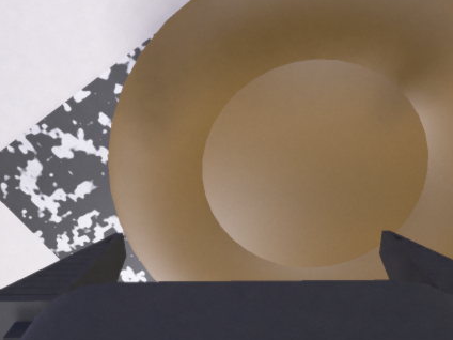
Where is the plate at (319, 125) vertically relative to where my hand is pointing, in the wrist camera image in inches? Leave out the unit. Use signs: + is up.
+1.3
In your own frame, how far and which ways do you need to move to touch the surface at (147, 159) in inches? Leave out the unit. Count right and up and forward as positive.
[-2.0, +0.8, +1.6]
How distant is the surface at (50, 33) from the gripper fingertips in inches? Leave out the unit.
5.3
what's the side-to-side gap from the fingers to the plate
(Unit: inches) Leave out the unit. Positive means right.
+1.3
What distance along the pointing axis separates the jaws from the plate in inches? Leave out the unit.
1.9
